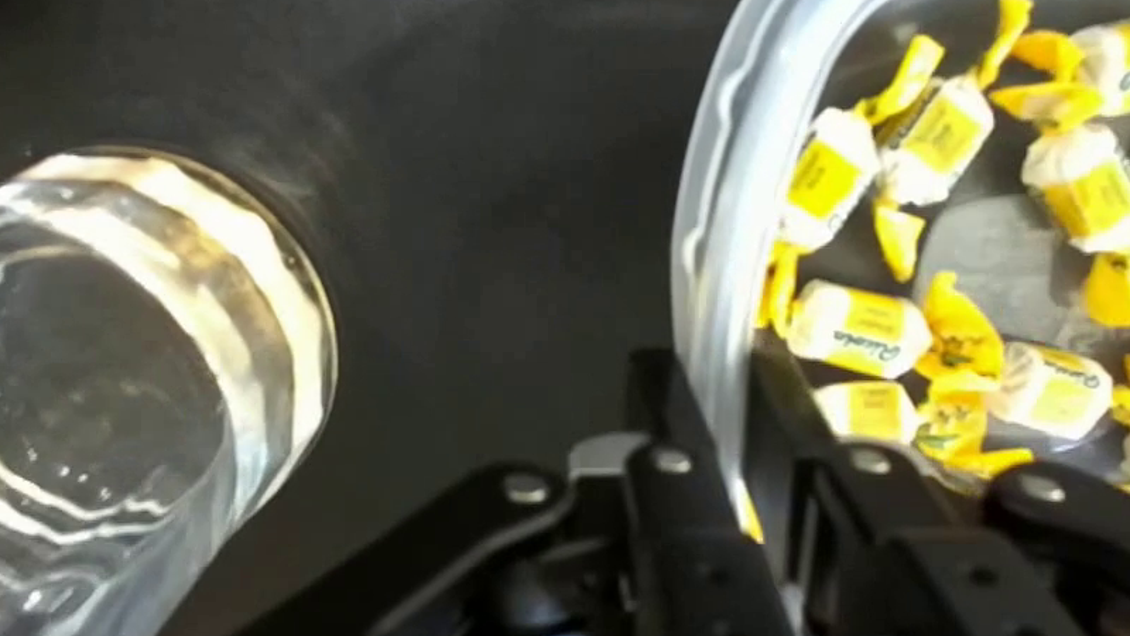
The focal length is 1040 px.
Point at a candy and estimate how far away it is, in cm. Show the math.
Location: (855, 327)
Opposite edges: (792, 317), (929, 346)
Size in the image = sqrt((929 - 792)^2 + (346 - 317)^2) = 140 px
Physical size: about 2.8 cm
Distance from the camera = focal length * physical size / size in the image = 1040 * 2.8 / 140 = 20.8 cm
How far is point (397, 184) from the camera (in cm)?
23.3
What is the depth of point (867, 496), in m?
0.121
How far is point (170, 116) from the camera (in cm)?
23.3
